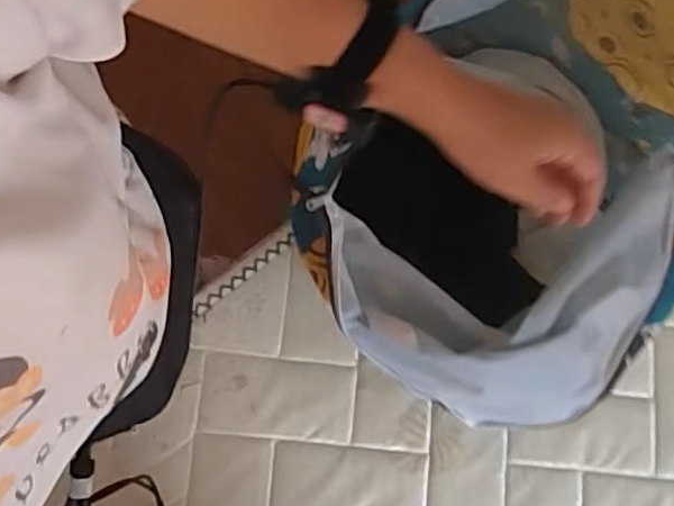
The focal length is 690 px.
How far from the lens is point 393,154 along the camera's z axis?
3.119 ft

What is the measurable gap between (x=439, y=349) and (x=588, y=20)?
22.90 inches

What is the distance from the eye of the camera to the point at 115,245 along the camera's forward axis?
0.30 meters

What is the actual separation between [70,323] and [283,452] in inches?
26.96

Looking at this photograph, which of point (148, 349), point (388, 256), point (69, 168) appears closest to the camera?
point (69, 168)

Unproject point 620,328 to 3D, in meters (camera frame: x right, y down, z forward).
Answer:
(0.277, 0.074, 0.695)

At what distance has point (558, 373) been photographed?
26.56 inches

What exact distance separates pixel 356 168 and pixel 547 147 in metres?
0.53

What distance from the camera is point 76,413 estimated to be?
0.38 metres

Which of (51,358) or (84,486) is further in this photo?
(84,486)

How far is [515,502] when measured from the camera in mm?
937

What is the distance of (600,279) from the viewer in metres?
0.68

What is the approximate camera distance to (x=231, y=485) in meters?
0.89

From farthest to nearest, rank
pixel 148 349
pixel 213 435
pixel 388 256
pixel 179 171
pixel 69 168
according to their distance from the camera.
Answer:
pixel 213 435
pixel 388 256
pixel 179 171
pixel 148 349
pixel 69 168

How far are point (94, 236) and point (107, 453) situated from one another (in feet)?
2.25

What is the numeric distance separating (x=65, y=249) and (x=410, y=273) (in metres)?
0.47

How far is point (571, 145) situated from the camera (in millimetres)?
442

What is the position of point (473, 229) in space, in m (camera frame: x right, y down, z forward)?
(0.176, -0.030, 0.911)

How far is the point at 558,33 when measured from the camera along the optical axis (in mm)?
1005

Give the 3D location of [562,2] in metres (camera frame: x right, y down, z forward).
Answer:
(0.307, -0.343, 0.971)

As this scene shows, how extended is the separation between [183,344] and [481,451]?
48.7 centimetres

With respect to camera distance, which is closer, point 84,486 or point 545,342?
point 84,486
